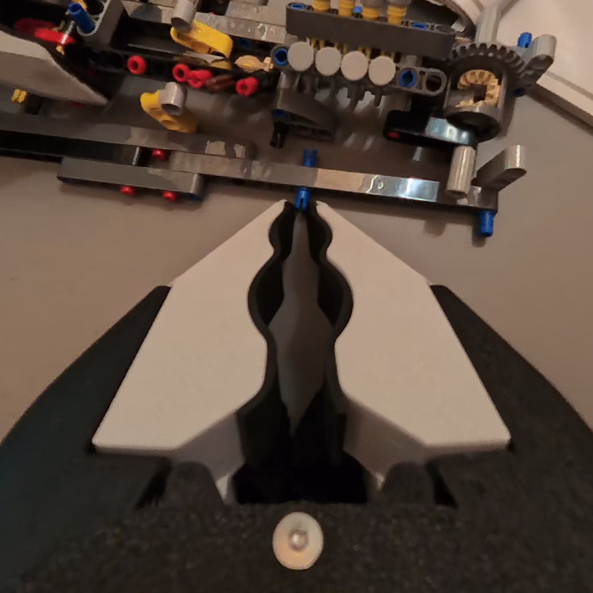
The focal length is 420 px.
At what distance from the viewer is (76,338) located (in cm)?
15.2

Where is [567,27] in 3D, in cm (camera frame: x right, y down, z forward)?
(10.6, -10.5, 15.0)

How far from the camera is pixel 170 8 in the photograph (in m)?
0.156

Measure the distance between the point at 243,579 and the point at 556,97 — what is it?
177 millimetres

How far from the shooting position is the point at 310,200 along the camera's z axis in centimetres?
15.2

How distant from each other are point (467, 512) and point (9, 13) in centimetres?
22.7

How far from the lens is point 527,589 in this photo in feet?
0.161

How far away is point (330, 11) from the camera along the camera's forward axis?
126mm

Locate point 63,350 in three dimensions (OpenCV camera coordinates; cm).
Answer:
(-8.0, 1.7, 15.1)

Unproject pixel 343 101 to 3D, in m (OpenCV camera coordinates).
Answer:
(0.019, -0.076, 0.154)

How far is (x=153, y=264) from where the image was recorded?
0.154 m

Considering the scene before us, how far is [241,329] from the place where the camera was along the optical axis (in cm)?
8.6

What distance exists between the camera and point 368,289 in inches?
3.72

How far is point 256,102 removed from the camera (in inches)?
6.25
